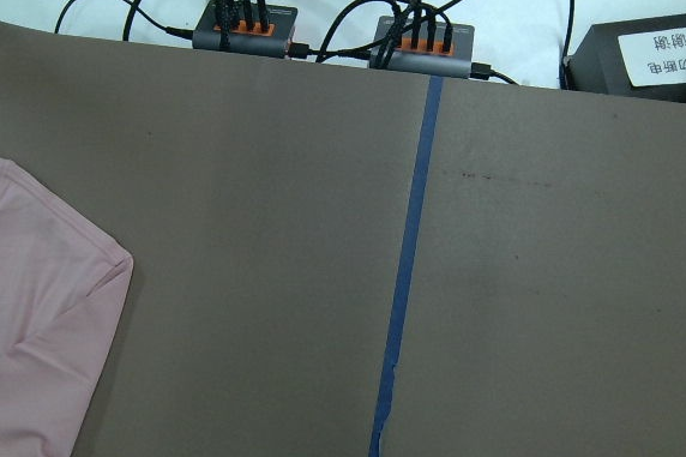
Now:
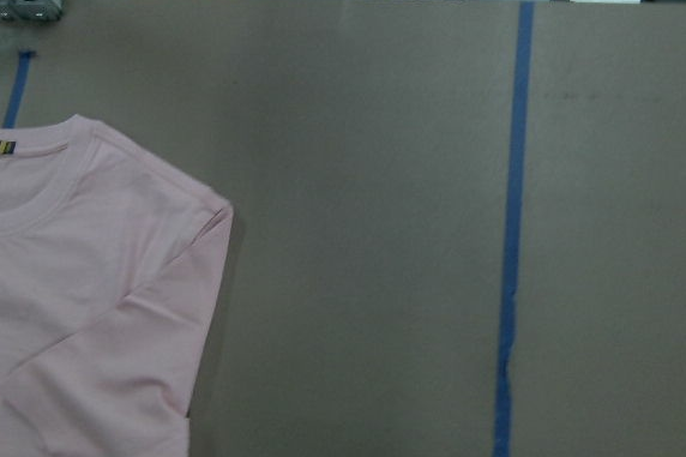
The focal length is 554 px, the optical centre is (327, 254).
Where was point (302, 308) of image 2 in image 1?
[190, 368]
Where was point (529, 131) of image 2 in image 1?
[426, 207]
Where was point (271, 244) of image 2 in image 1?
[166, 300]
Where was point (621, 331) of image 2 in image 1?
[493, 414]
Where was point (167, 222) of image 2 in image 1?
[66, 270]
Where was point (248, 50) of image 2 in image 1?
[164, 102]
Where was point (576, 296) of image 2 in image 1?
[454, 376]
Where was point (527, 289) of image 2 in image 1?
[408, 365]
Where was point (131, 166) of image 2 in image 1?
[36, 210]
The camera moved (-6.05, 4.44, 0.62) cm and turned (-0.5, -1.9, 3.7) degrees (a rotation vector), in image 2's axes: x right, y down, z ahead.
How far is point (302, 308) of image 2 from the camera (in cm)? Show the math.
Match in image 1: (190, 368)
Lens distortion: small
Corrected for the turn = (190, 368) rotated by (0.5, 1.9, -3.7) degrees = (217, 370)
Shift in x = 217 - 302 = -85 px
Pixels from centre = 217 - 327 = -110 px
Depth = (focal length * move right - pixels from centre * move ahead) / shift = (554 * (-6.05) - (-110) * 0.62) / (-85) = (-3351.7 - (-68.2)) / (-85) = -3283.5 / (-85) = 38.6 cm
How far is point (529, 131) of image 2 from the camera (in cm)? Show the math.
Match in image 1: (426, 207)
Lens distortion: small
Corrected for the turn = (426, 207) rotated by (0.5, 1.9, -3.7) degrees = (442, 195)
Shift in x = 442 - 529 = -87 px
Pixels from centre = 442 - 327 = 115 px
Depth = (focal length * move right - pixels from centre * move ahead) / shift = (554 * (-6.05) - 115 * 0.62) / (-87) = (-3351.7 - 71.3) / (-87) = -3423 / (-87) = 39.3 cm
